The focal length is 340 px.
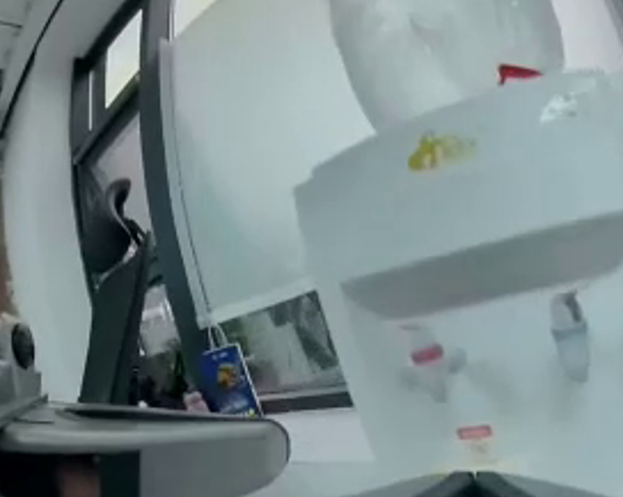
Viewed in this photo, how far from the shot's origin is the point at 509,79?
0.875 feet

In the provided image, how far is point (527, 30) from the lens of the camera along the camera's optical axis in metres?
0.26

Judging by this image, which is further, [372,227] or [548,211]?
[372,227]

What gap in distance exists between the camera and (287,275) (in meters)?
1.24

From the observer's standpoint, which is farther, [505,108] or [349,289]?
[349,289]

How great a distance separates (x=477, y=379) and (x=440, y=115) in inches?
8.69

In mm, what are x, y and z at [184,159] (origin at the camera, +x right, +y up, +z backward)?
(-543, 371, -1564)

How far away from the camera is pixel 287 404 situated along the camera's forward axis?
117.9 centimetres

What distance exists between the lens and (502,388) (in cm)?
24.5

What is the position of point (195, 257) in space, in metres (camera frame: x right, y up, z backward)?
(-0.481, -0.032, -1.548)

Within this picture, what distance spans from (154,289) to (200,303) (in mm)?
286

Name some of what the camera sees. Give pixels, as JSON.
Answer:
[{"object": "water dispenser", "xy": [491, 259]}]

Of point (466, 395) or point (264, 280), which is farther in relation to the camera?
point (264, 280)

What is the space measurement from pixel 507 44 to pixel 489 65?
0.096 feet

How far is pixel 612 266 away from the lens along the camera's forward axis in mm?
183

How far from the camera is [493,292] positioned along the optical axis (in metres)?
0.25

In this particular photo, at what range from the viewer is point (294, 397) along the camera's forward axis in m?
1.16

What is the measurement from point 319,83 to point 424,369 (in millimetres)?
1064
